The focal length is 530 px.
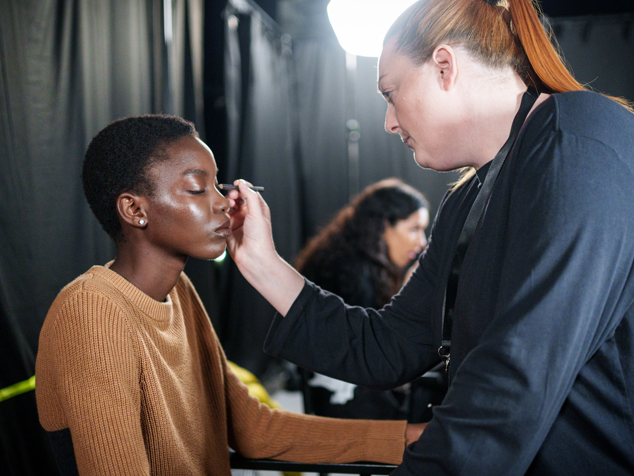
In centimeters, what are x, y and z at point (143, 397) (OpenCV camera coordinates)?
(-32, 30, 100)

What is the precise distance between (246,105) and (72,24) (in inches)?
85.1

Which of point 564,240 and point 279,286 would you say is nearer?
point 564,240

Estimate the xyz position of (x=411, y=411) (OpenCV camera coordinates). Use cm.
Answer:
(40, 74, 225)

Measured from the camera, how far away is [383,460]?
1.25m

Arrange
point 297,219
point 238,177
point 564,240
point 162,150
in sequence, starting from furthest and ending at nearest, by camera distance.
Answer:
point 297,219
point 238,177
point 162,150
point 564,240

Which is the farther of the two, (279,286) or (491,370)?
(279,286)

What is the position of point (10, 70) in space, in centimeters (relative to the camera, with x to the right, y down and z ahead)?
(-86, -47, 151)

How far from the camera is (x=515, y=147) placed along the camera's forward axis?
0.78 meters

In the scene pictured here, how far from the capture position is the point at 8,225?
1.52m

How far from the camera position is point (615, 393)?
0.70 meters

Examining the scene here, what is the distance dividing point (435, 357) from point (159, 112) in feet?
5.42

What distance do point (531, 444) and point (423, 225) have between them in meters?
2.39

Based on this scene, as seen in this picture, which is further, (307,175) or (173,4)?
(307,175)

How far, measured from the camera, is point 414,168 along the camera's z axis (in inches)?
198

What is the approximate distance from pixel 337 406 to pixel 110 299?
5.00 ft

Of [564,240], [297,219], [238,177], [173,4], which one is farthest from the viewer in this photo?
[297,219]

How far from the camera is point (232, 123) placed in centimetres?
359

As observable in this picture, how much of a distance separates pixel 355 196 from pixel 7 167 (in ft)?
12.6

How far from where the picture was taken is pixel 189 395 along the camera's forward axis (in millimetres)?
1160

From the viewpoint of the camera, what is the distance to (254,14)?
3.92 metres

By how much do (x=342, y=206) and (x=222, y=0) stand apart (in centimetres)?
221

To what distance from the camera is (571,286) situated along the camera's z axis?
0.63m
